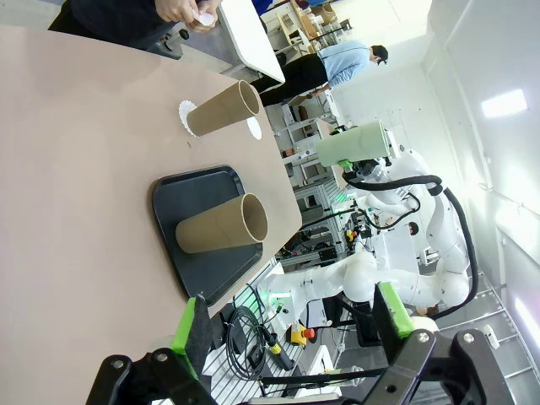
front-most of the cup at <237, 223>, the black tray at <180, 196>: cup
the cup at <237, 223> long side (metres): 0.173
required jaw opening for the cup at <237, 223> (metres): 0.073
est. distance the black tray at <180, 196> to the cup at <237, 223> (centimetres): 17.8
